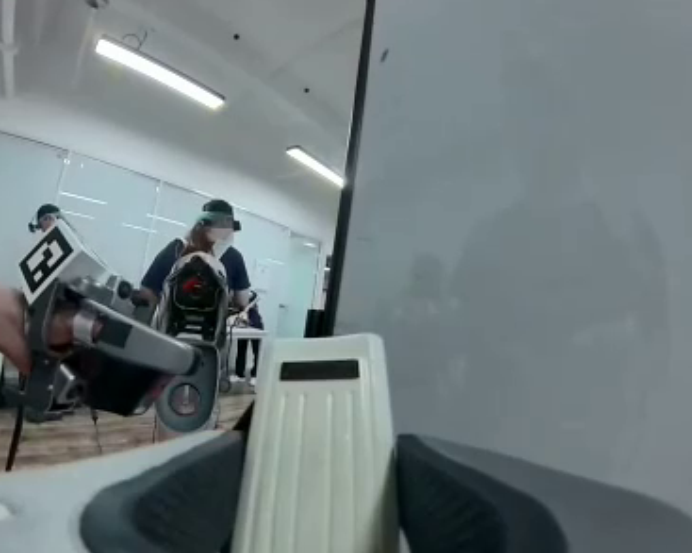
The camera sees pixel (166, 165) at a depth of 11 feet.
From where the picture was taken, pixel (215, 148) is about 13 feet away.
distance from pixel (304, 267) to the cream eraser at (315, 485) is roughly 17 feet
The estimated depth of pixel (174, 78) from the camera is 7 feet.
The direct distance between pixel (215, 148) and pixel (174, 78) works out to 6 feet.
